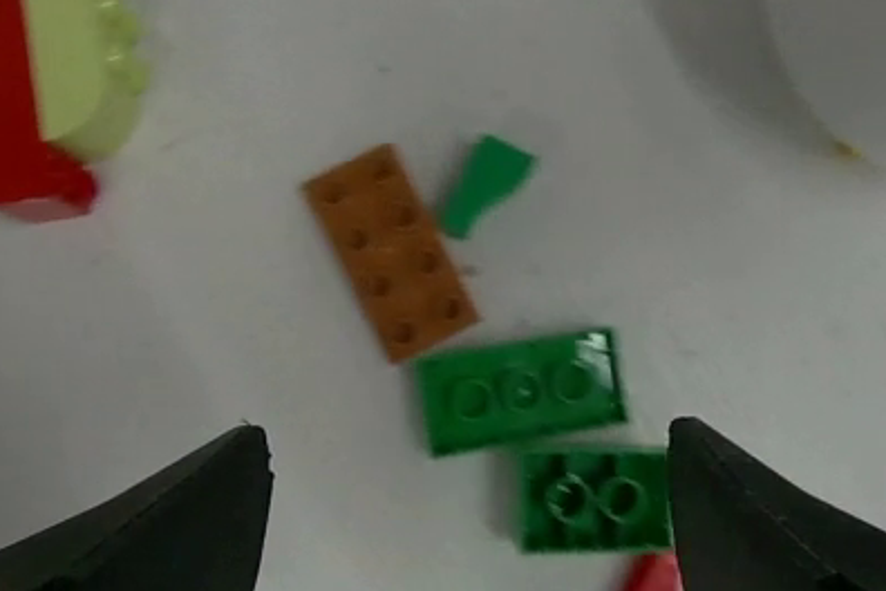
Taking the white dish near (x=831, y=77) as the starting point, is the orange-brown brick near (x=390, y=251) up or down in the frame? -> down
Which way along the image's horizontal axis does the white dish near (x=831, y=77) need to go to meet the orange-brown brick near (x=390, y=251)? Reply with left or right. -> left
